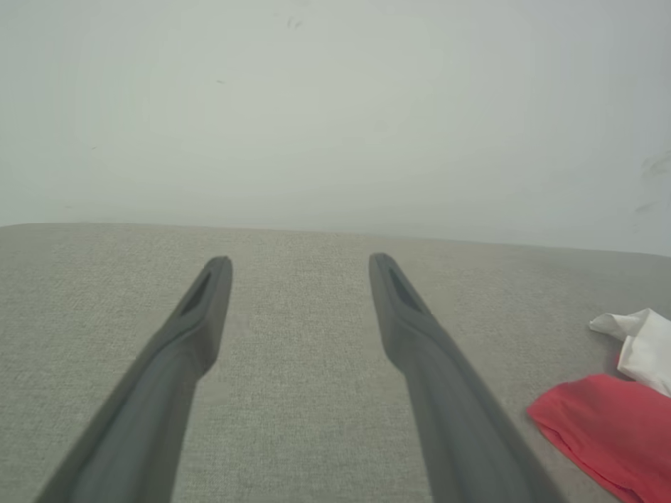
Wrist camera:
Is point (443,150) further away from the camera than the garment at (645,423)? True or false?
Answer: true
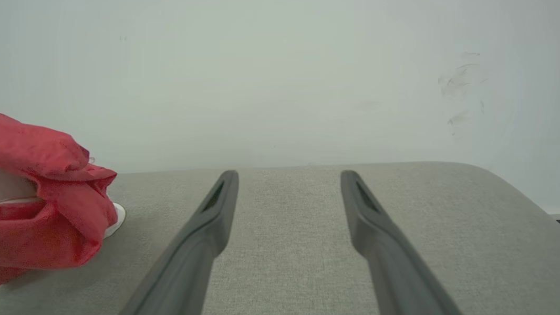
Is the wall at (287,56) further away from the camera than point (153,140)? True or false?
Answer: false
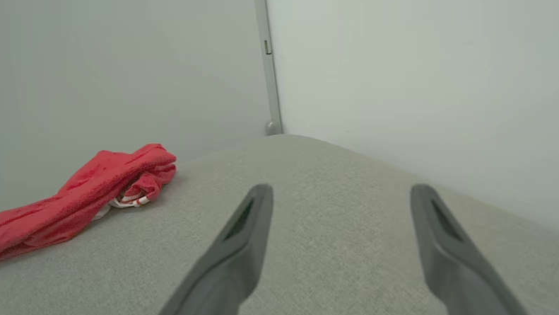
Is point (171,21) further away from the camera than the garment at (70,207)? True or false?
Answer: true
